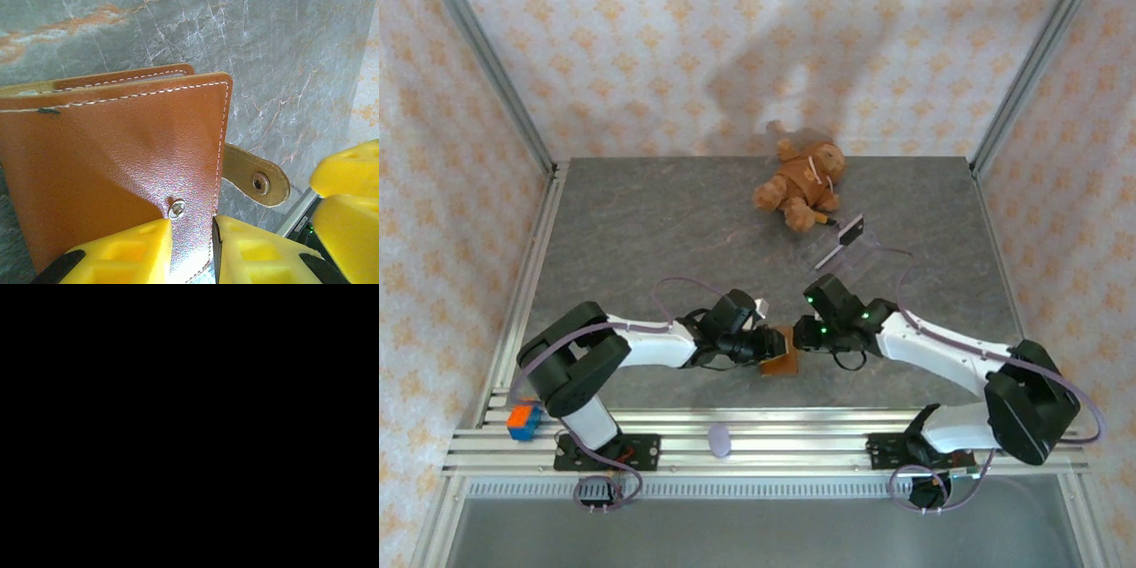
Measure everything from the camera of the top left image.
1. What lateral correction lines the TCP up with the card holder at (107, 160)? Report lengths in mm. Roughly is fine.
left by 24 millimeters
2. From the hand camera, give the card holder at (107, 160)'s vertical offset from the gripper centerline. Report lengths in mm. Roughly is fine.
up by 38 millimeters
